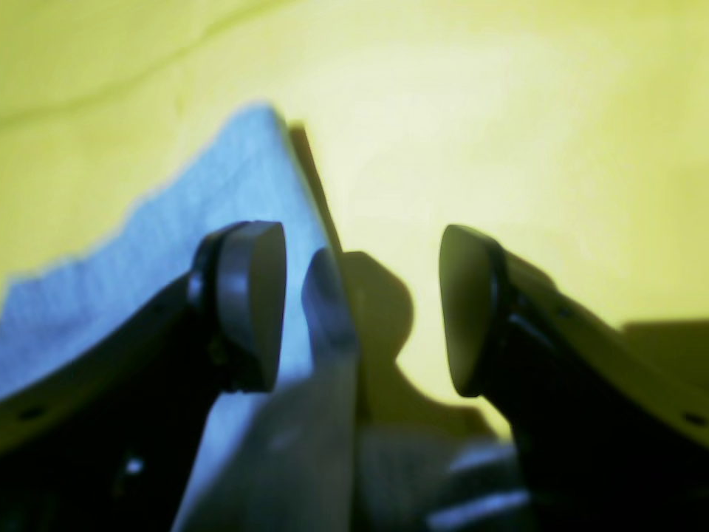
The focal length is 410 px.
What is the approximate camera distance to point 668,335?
10.3 cm

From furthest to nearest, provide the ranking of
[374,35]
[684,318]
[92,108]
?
[92,108] > [374,35] > [684,318]

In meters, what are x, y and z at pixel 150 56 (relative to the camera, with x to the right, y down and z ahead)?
(-0.106, -0.109, 0.210)

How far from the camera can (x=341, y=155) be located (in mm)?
153

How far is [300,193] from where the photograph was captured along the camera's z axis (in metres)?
0.152

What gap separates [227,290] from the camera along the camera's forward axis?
8.3 centimetres

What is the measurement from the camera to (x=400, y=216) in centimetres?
13.9

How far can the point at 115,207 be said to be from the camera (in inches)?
7.83

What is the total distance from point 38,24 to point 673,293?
36.7cm

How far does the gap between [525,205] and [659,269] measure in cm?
3.9

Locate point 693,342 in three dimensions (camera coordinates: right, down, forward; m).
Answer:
(0.086, 0.019, 0.101)

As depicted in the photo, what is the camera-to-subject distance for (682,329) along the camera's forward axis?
10.2 centimetres

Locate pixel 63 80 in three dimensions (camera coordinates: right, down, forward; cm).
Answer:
(-17.1, -10.8, 23.6)

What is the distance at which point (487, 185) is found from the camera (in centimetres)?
12.9

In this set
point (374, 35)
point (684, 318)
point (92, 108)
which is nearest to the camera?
point (684, 318)

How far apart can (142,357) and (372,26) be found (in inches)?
5.91

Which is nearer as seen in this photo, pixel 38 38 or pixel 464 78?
pixel 464 78

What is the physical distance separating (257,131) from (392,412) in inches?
4.66

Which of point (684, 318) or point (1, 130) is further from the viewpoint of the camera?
point (1, 130)

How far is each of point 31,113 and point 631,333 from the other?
0.321 metres

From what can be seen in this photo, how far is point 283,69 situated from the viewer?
174 millimetres

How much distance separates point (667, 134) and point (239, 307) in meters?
0.124
